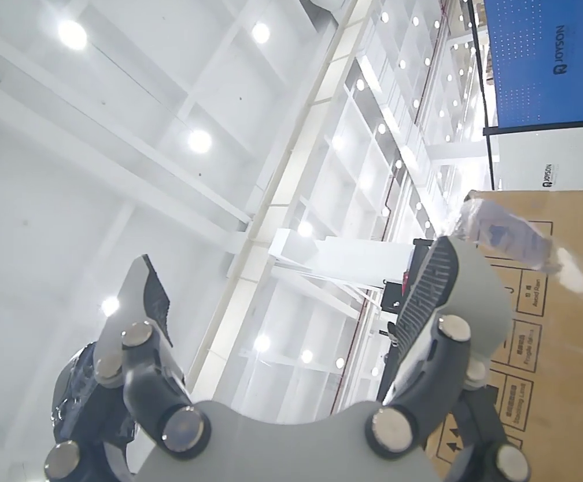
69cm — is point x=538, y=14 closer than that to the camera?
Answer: no
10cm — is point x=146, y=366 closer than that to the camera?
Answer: yes
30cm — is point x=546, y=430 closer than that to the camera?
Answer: yes
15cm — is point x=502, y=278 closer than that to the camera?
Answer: no
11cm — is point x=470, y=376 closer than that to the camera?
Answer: yes
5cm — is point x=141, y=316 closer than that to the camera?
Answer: no
